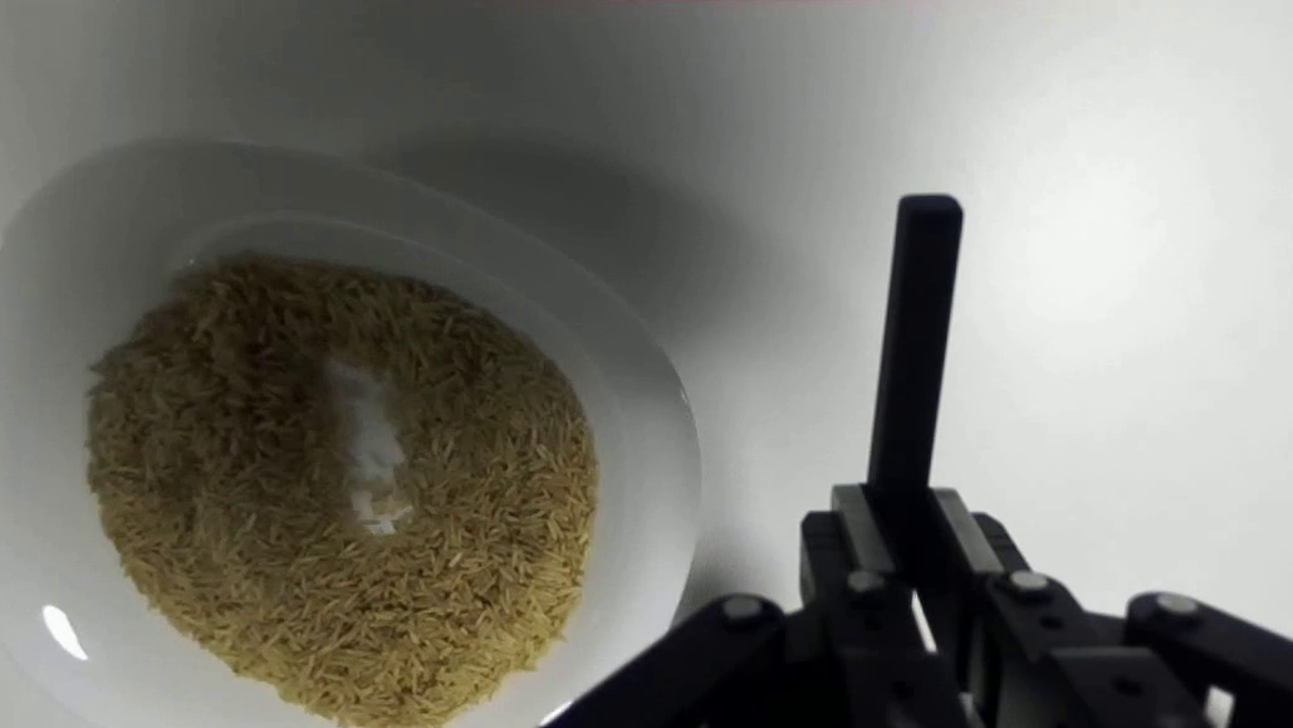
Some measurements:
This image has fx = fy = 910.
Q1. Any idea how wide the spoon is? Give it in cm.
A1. 1.1

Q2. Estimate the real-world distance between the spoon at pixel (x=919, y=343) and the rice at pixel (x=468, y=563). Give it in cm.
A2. 20.4

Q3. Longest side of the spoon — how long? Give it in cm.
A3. 5.4

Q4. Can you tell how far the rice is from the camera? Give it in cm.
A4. 30.9

